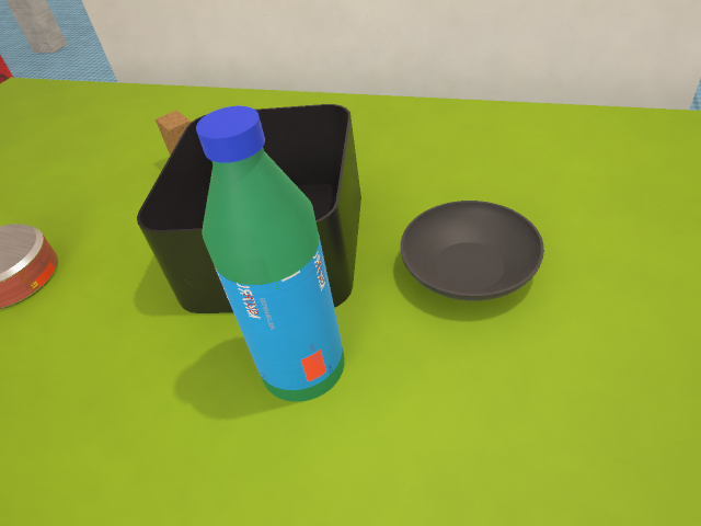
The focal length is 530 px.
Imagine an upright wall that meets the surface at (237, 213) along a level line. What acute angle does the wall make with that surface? 25°
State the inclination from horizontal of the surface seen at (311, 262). 90°
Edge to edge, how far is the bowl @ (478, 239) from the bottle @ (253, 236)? 7.2 cm
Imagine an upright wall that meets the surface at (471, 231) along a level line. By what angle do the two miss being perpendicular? 29°
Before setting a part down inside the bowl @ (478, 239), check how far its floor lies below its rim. 2.4 cm
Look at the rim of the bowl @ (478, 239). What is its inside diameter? 10.7 cm
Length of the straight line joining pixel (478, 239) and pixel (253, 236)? 24.5 cm
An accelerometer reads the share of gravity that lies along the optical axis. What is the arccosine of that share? 46°
